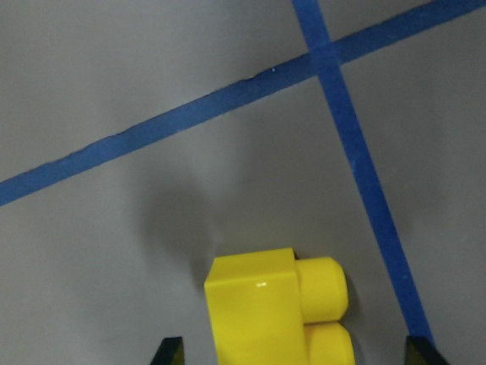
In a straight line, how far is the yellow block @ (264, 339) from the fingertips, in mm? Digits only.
15

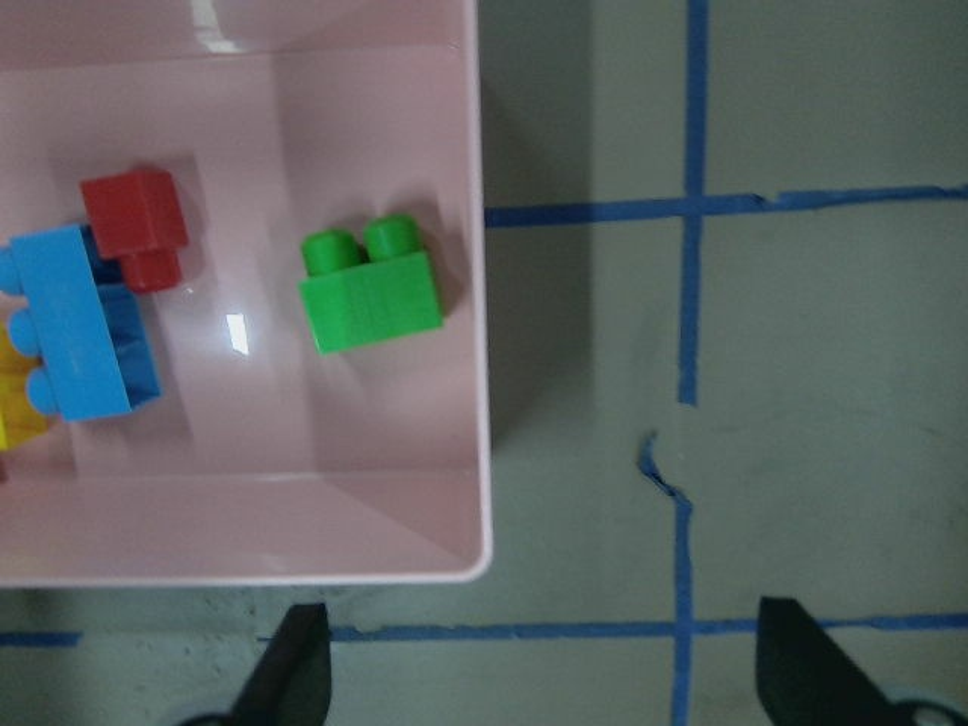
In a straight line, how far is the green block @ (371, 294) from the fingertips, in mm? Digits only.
210

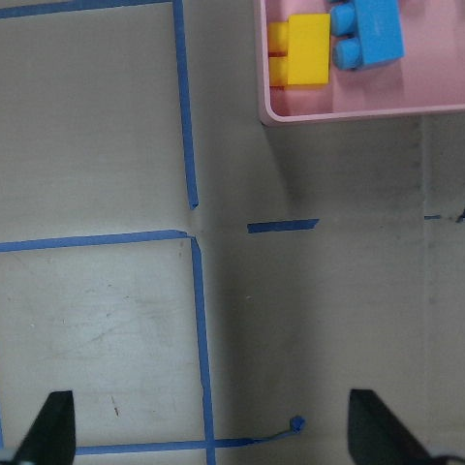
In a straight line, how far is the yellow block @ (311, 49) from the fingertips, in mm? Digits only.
368

